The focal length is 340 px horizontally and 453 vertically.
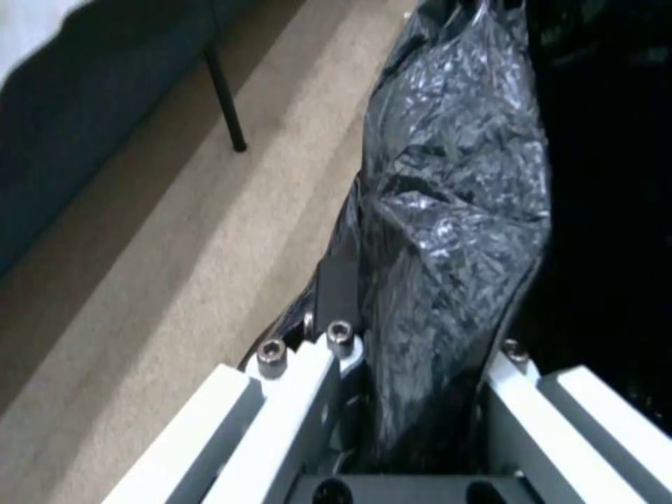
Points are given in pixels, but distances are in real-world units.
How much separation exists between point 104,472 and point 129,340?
145 mm

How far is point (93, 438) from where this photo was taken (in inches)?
18.22

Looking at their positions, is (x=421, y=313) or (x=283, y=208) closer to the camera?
(x=421, y=313)

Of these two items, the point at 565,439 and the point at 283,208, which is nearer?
the point at 565,439

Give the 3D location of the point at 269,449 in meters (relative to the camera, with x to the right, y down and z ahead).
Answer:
(-0.013, 0.029, 0.066)

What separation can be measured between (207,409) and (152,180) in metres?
0.73

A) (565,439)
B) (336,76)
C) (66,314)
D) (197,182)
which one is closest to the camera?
(565,439)

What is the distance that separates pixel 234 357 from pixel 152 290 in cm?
18.7

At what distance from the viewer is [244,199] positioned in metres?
0.65

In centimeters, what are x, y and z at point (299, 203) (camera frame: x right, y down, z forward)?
(-6.5, -6.6, 63.0)

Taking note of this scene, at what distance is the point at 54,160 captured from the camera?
1.231ft

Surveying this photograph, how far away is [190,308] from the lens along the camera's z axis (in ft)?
1.79

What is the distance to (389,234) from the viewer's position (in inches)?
3.67

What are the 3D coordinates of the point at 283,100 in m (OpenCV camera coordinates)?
(-0.116, -0.260, 0.786)

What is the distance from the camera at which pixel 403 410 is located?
0.08 m

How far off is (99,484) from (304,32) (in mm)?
857

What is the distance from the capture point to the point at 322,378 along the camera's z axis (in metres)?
0.09

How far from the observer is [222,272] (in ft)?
1.88

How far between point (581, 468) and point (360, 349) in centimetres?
5.4

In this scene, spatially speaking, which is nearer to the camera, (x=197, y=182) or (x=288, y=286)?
(x=288, y=286)

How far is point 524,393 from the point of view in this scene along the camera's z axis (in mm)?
76

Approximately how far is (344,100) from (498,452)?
741 mm

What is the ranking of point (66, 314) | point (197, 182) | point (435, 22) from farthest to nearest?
point (197, 182) → point (66, 314) → point (435, 22)
